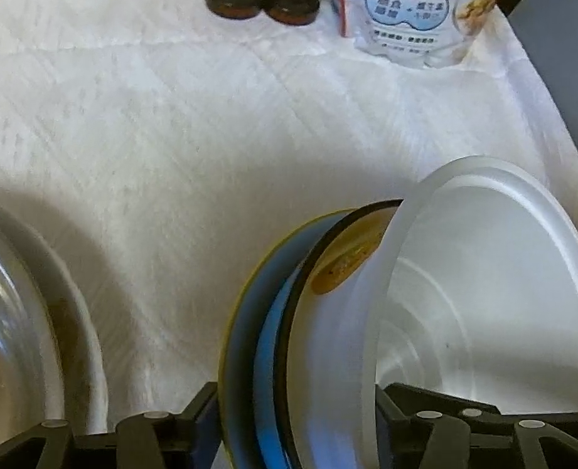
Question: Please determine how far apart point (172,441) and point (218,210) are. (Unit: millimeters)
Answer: 170 millimeters

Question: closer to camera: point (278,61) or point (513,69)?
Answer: Point (278,61)

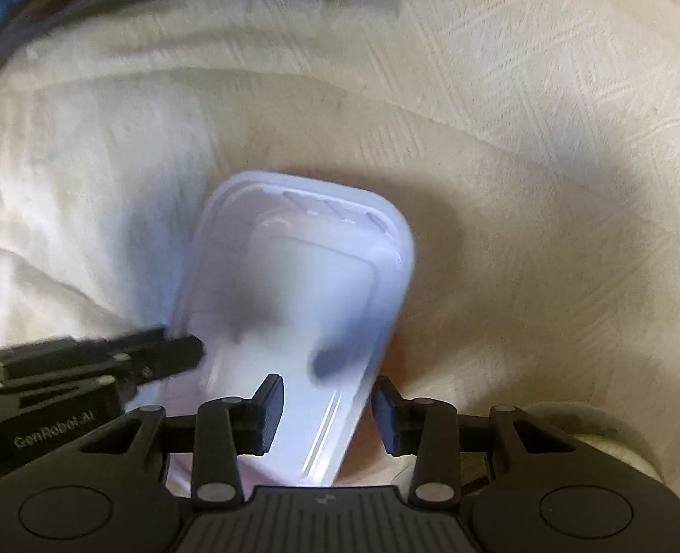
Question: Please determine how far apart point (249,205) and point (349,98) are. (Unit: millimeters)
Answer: 97 millimeters

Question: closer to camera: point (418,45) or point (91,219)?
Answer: Point (418,45)

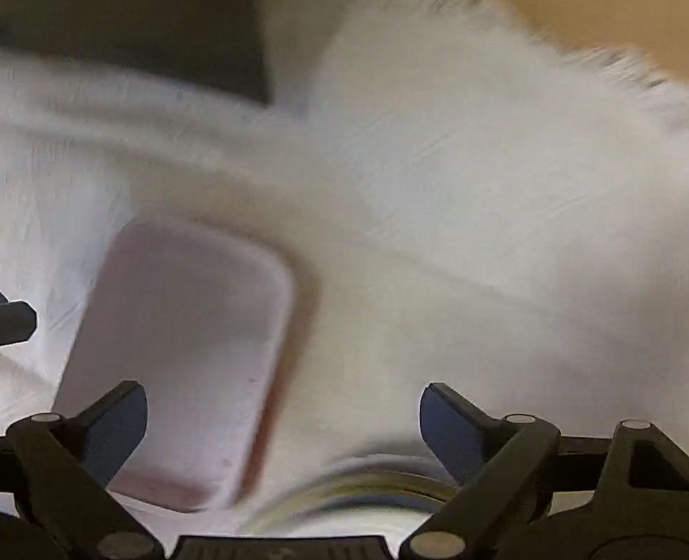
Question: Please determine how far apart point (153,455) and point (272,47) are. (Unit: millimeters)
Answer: 289 millimeters

